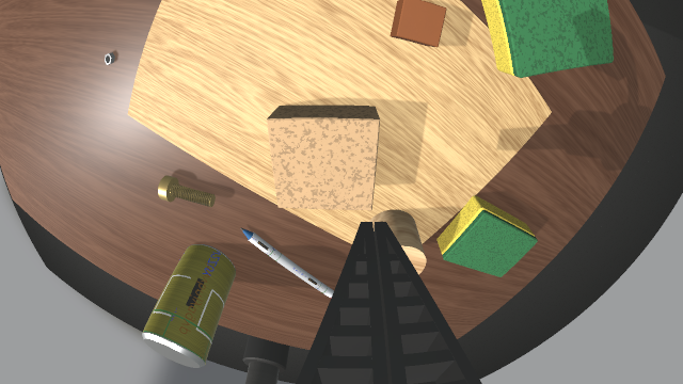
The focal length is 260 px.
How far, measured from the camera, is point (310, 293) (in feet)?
0.954

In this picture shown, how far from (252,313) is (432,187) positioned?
0.299 m

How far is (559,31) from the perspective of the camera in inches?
3.92

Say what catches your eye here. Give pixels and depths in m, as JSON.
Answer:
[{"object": "box", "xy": [324, 156], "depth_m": 0.154}, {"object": "block", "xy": [418, 21], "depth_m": 0.114}, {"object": "nut", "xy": [109, 59], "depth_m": 0.138}, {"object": "bolt", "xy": [174, 190], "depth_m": 0.195}, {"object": "pen", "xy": [287, 262], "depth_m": 0.248}, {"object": "can", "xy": [191, 306], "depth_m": 0.188}]

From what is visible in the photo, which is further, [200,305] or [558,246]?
[558,246]

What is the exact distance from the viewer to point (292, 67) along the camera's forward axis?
0.154 m

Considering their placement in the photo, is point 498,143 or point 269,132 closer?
point 269,132

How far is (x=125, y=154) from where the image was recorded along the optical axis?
19.1cm

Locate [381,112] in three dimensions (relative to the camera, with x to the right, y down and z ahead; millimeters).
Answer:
(27, -55, 170)

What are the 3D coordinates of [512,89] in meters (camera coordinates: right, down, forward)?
(0.128, -0.077, 0.152)

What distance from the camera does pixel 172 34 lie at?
0.135 m

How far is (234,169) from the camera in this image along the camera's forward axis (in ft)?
0.646

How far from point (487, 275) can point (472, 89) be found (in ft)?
0.749

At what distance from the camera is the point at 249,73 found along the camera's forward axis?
0.508ft

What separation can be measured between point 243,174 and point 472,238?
0.647 ft

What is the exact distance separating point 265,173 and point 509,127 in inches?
7.83

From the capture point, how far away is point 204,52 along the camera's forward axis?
0.145 m
